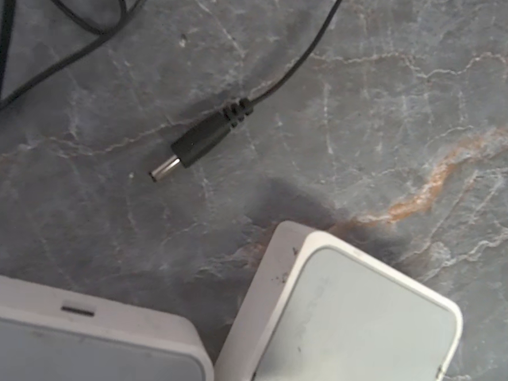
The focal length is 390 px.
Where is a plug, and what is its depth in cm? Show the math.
Pixel: (210, 131)
Endpoints: (152, 180), (247, 98)
Apparent span = √((247 − 152)² + (180 − 98)²) = 125 px
True span ≈ 3.6 cm
Depth = focal length × true span ÷ apparent span = 390 × 3.6 ÷ 125 = 11.2 cm
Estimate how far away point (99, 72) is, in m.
0.110
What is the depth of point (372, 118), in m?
0.137
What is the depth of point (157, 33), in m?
0.113
